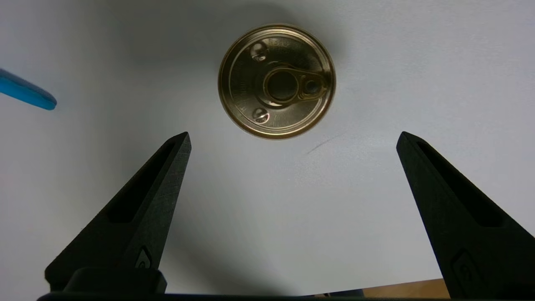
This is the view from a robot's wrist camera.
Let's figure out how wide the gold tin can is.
Close to 65 mm.

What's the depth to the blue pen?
I'd say 180 mm.

